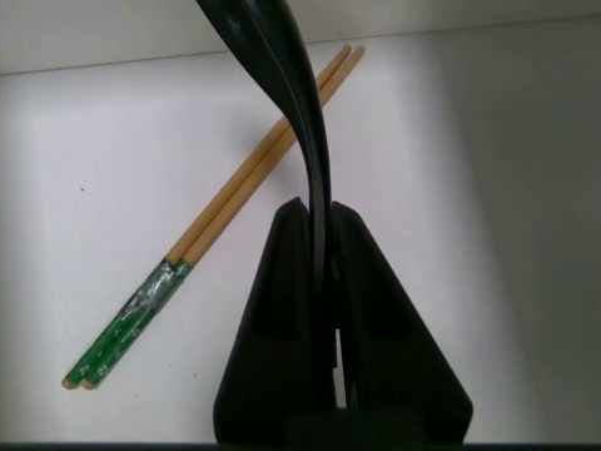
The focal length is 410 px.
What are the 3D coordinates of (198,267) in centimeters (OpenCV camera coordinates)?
(-5.5, 2.2, 21.7)

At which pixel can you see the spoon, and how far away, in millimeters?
[282, 77], 112 millimeters

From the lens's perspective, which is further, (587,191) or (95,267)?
(587,191)

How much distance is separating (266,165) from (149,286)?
0.09 meters

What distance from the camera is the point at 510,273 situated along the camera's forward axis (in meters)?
0.24

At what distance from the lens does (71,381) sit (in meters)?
0.20

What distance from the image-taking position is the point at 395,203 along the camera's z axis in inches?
9.46

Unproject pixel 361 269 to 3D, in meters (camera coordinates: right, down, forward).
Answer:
(0.014, 0.010, 0.096)

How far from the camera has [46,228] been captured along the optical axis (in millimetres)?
208

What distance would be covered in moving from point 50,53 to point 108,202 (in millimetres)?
81

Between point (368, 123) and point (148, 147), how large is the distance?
12.9cm

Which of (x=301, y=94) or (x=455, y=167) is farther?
(x=455, y=167)

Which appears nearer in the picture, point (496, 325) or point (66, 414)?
point (66, 414)

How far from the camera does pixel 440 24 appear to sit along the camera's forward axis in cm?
25.8

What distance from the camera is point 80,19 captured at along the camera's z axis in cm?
18.7

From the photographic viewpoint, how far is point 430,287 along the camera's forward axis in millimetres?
235

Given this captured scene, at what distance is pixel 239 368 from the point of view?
74 millimetres
